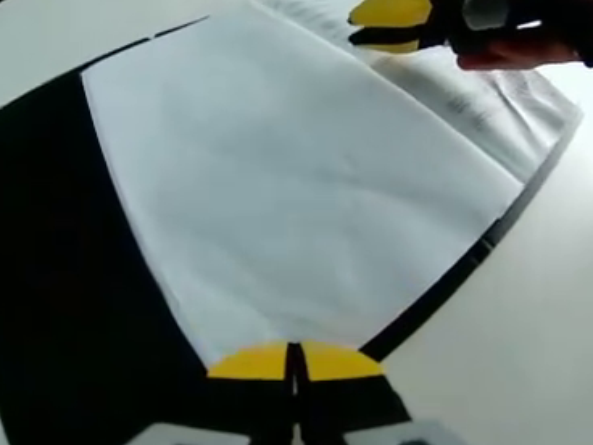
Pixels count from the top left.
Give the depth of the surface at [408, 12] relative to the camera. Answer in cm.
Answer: 14.8 centimeters
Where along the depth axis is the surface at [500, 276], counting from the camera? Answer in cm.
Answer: 14.7 centimeters
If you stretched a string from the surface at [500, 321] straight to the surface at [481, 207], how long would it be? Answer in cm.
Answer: 6.2 centimeters
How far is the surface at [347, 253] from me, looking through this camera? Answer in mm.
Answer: 149 millimeters
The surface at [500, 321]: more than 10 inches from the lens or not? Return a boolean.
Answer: false
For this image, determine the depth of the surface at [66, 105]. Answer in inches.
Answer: 8.3 inches
